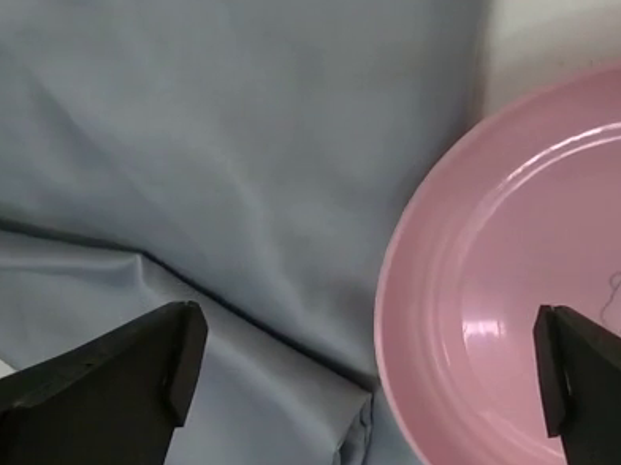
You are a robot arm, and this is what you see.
Which one is less deep in the scene, the spot at (579, 38) or the spot at (84, 244)?

The spot at (579, 38)

What's the length of the vector from the spot at (607, 326) to the spot at (32, 95)? Measure in centimetres.

24.5 cm

Need depth of the spot at (309, 275) from the camera. Measure in centimetres.

25.4 cm

Quick one: depth of the spot at (330, 130)? Measure in centimetres.

23.3 cm

